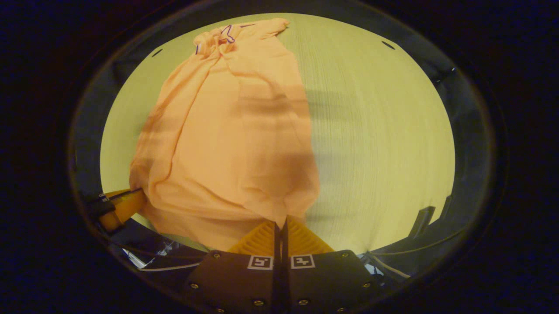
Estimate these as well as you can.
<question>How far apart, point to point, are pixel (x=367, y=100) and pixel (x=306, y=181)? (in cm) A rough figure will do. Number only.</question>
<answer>15</answer>
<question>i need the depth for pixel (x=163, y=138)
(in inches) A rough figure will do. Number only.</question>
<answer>6</answer>
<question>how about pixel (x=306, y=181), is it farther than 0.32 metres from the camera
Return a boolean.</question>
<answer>false</answer>
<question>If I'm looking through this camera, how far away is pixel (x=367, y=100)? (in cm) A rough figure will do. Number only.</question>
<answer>15</answer>
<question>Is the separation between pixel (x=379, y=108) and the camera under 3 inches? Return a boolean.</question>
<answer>false</answer>
